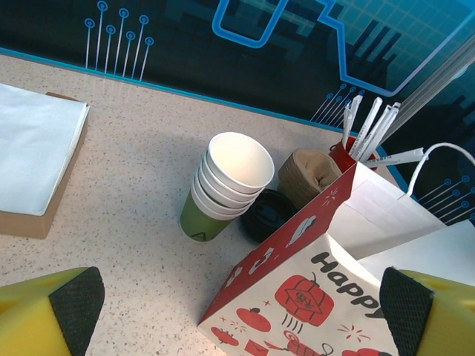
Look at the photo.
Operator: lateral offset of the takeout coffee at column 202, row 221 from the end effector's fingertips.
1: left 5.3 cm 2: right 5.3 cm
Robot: 1
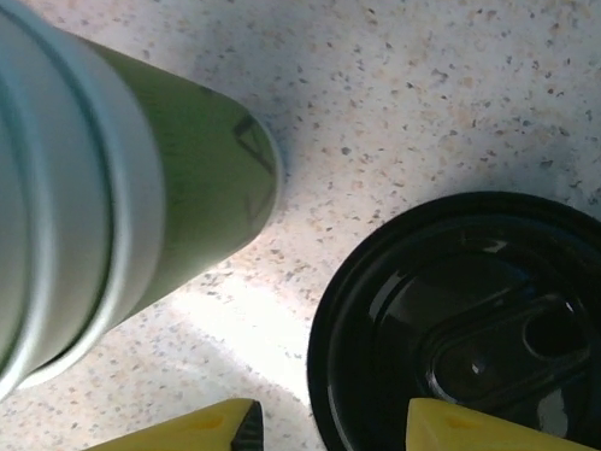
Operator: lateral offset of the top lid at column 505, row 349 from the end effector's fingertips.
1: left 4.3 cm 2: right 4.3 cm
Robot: 2
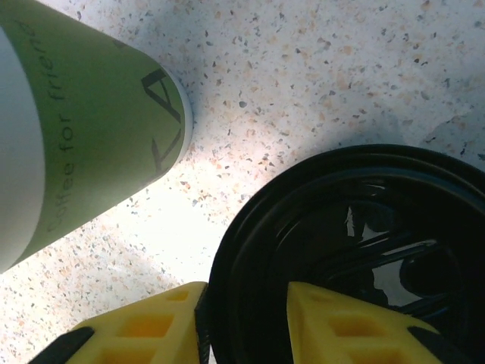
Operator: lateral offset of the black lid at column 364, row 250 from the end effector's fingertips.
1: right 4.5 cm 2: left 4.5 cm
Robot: 1
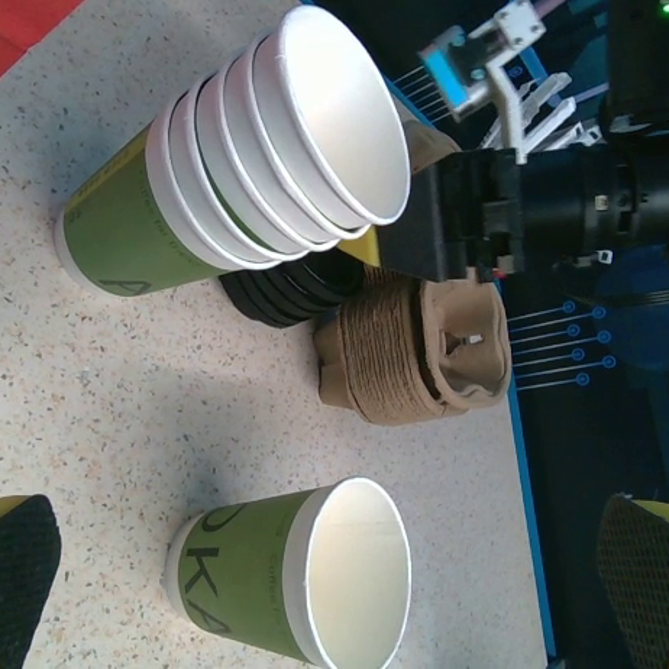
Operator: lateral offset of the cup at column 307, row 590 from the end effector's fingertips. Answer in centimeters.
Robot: left 0.8 cm
